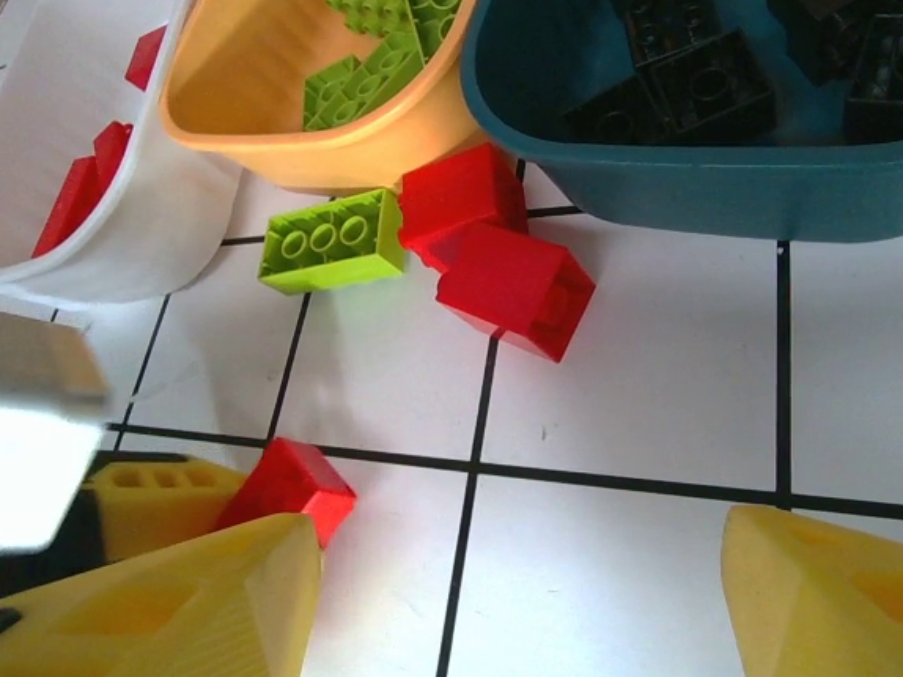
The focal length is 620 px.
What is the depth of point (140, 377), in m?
0.32
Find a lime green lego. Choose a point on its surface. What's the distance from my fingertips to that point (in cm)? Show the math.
Where the fingertips would meet: at (516, 544), depth ≈ 9.3 cm
Lime green lego: at (334, 241), depth ≈ 25.9 cm
Ahead = object depth − fingertip depth = 25.9 − 9.3 = 16.6 cm
Right of the fingertips ≈ -7.2 cm
Down from the fingertips ≈ -6.5 cm
Total distance = √(ahead² + right² + down²) = √(16.6² + (-7.2)² + (-6.5)²) = 19.2 cm
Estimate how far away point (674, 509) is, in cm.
18.6
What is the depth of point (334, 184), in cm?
26.6
